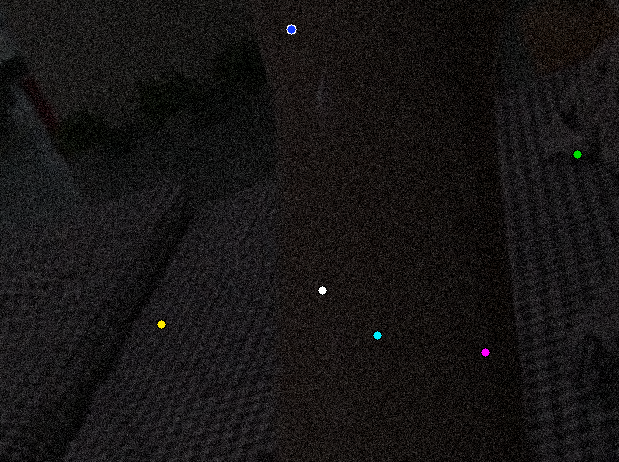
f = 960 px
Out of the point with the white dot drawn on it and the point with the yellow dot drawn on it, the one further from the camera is the point with the yellow dot drawn on it.
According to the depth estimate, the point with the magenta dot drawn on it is 8.6 centimetres from the camera.
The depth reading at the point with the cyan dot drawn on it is 8.5 centimetres.
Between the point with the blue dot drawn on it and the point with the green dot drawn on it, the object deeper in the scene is the point with the green dot drawn on it.
